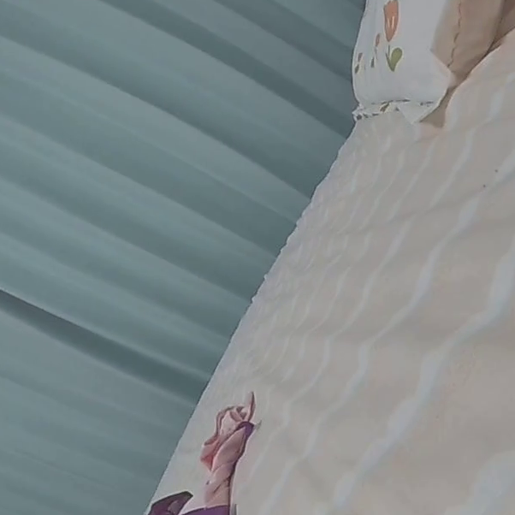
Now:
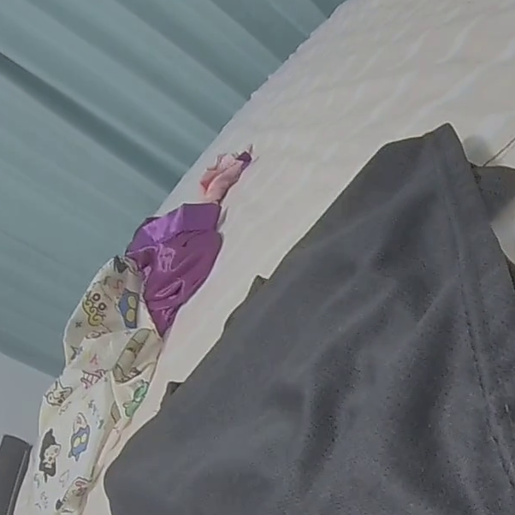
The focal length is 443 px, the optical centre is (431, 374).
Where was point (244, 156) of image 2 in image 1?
[246, 418]
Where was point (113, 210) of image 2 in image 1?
[139, 420]
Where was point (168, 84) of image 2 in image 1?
[168, 297]
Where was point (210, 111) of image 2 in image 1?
[214, 317]
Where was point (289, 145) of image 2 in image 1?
[290, 426]
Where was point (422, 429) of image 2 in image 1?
out of view
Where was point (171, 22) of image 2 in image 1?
[156, 235]
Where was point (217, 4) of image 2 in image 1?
[197, 208]
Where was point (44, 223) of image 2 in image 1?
[76, 450]
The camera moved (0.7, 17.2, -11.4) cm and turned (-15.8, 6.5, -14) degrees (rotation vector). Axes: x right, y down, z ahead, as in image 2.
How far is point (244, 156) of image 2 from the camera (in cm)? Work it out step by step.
In image 1: (246, 418)
Lens distortion: too large to triangulate
Depth ≈ 56.2 cm
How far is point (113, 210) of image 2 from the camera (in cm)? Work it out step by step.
In image 1: (139, 420)
Lens distortion: too large to triangulate
Depth ≈ 155.0 cm
